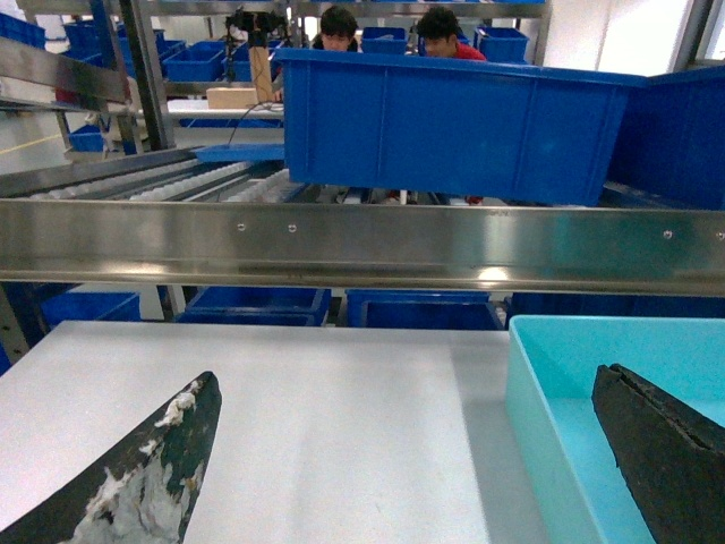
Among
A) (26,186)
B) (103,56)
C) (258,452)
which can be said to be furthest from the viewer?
(103,56)

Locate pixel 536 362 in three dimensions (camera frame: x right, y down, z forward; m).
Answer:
(0.164, 0.083, 0.455)

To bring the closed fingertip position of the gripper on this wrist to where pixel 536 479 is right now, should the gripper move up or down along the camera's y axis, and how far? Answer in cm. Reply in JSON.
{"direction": "down", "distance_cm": 14.2}

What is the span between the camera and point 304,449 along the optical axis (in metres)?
0.427

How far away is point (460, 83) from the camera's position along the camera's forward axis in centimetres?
58.3

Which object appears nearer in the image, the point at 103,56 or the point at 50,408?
the point at 50,408

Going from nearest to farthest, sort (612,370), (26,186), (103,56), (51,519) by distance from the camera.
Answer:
(51,519)
(612,370)
(26,186)
(103,56)

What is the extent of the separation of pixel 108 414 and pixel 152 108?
0.964 m

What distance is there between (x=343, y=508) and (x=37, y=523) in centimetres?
35.2

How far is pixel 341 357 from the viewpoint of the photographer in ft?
1.791

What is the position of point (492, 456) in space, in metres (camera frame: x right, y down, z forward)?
(0.110, 0.163, 0.418)

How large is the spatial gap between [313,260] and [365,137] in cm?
20.3

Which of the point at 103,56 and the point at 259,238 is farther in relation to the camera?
the point at 103,56

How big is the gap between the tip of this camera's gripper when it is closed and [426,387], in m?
0.413

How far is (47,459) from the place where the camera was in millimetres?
413

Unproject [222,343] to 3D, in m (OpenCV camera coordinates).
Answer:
(-0.187, 0.081, 0.570)

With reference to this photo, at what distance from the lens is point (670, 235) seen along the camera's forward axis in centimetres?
49.4

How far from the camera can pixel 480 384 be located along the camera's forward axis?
0.500 metres

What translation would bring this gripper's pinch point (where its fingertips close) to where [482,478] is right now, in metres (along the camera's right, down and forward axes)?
(0.087, 0.152, 0.297)

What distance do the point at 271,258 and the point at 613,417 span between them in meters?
0.467

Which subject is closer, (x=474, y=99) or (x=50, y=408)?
(x=50, y=408)

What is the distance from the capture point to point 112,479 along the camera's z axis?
0.218 feet

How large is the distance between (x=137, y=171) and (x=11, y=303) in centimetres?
41.5

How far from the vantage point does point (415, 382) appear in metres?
0.506

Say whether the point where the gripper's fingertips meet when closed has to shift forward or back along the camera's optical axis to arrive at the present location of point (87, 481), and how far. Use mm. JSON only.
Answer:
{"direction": "back", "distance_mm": 34}

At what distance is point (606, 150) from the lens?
60.8 centimetres

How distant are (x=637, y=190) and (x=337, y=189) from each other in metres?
0.432
